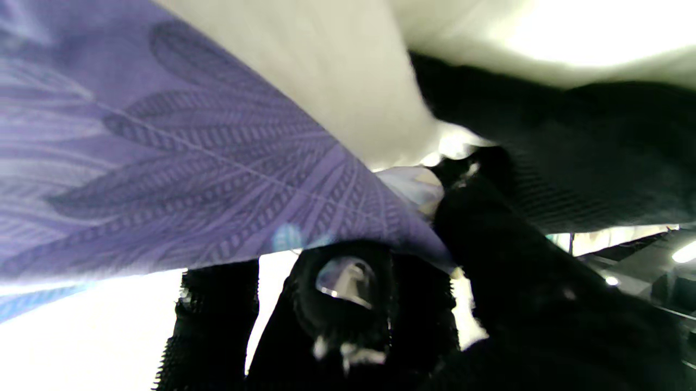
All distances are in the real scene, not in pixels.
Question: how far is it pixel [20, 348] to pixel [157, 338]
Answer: 19.9 cm

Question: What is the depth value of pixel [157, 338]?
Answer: 59.4 cm

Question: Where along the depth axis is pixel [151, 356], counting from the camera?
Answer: 59.1 cm

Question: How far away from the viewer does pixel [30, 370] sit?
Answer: 47.0 cm

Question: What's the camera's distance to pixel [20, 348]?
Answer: 45.8 cm

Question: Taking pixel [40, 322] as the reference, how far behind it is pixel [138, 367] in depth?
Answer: 10.8 cm

